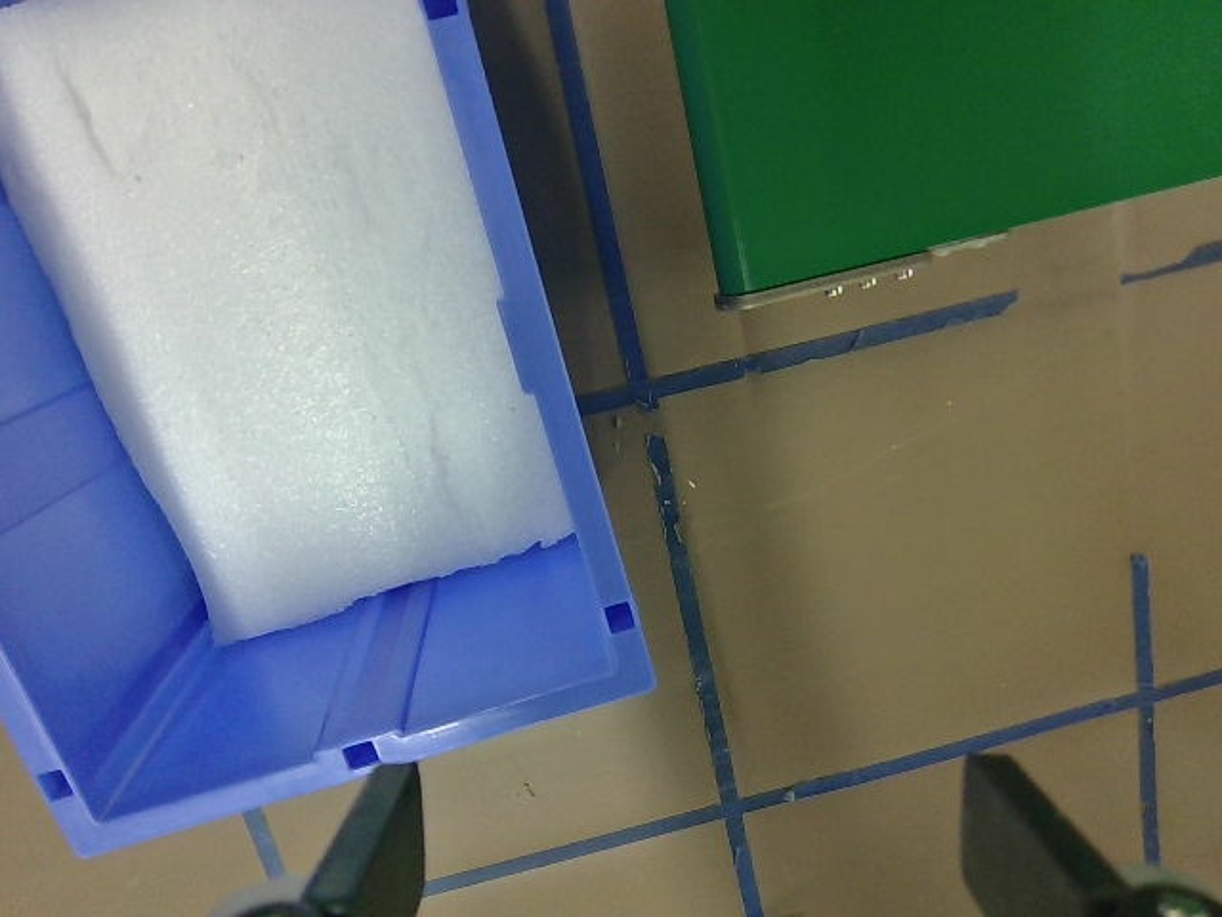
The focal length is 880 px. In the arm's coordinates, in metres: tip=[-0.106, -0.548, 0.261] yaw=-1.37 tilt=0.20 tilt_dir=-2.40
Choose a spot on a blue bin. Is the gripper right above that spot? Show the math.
Blue bin: at (149, 730)
Spot straight below the gripper: (612, 531)
Error right in the image ~ -0.169 m
Error up in the image ~ -0.084 m
Image right, in the arm's axes = (cos(yaw), sin(yaw)) = (cos(-1.37), sin(-1.37)) = (0.199, -0.980)
Image up, in the arm's axes = (-sin(yaw), cos(yaw)) = (0.980, 0.199)
Move = error right * image right + error up * image up = -0.169 * (0.199, -0.980) + (-0.084) * (0.980, 0.199) = (-0.116, 0.149) m
Goal = tip + move = (-0.106, -0.548) + (-0.116, 0.149) = (-0.222, -0.399) m
Length of the move = sqrt((-0.116)**2 + 0.149**2) = 0.189 m
Lined up (within 0.02 m)? 0.189 >= 0.02, so no
